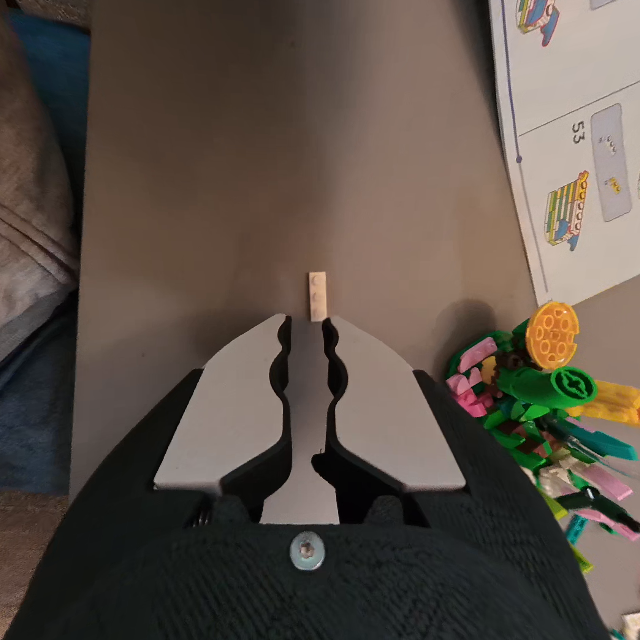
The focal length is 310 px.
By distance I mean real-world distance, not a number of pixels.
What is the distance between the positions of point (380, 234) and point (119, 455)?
0.452 feet

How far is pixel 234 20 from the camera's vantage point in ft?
0.43

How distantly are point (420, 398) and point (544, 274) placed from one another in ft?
0.46

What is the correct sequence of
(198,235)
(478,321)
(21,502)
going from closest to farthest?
1. (198,235)
2. (478,321)
3. (21,502)

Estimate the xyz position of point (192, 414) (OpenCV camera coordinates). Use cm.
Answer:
(-3.3, 2.5, 7.7)

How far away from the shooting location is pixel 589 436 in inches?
6.22

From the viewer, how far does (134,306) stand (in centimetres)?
14.1

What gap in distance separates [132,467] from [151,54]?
156mm

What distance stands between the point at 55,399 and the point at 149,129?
249 millimetres

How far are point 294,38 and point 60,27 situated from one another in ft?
0.83

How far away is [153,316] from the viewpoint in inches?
5.65

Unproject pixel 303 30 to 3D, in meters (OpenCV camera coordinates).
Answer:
(-0.007, -0.121, 0.137)

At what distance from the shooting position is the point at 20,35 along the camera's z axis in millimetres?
233

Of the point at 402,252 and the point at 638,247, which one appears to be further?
the point at 638,247

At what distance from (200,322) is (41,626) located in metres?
0.12

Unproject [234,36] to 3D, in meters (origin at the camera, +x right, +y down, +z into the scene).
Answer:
(-0.036, -0.116, 0.133)

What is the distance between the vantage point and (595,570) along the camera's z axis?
0.721 feet

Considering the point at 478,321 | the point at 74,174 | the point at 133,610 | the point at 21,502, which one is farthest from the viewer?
the point at 21,502

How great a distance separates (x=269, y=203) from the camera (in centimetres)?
14.5

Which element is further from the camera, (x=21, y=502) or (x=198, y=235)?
(x=21, y=502)

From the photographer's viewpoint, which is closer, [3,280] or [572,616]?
[572,616]

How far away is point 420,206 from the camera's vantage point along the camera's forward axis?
157mm

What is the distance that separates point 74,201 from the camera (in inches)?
9.50
